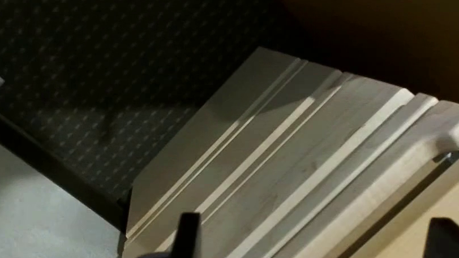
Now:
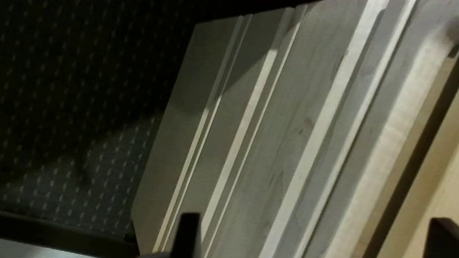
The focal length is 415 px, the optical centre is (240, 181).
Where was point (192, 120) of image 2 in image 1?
[221, 126]
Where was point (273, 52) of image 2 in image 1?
[311, 100]
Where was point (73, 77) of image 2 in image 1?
[136, 45]
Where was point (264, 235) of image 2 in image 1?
[241, 238]
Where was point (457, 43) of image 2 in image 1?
[442, 153]
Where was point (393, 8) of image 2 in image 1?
[409, 107]
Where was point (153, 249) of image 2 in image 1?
[140, 221]
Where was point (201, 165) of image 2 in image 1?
[213, 165]
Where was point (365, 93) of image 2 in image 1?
[363, 161]
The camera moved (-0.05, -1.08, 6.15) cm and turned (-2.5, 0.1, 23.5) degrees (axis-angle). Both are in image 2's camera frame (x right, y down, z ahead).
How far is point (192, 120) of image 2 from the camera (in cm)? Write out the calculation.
Same point in image 1: (221, 126)
Lens distortion: small
Without the rotation = (221, 126) rotated by (2.5, -0.1, -23.5) degrees = (196, 120)
Disparity in x = 196 − 192 = 4 px, too small to triangulate
Depth ≈ 64.3 cm
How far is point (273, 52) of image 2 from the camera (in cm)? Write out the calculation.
Same point in image 1: (311, 100)
Lens distortion: small
Without the rotation = (311, 100) rotated by (2.5, -0.1, -23.5) degrees = (269, 60)
Disparity in y = 60 − 52 = 8 px, too small to triangulate
Depth ≈ 43.8 cm
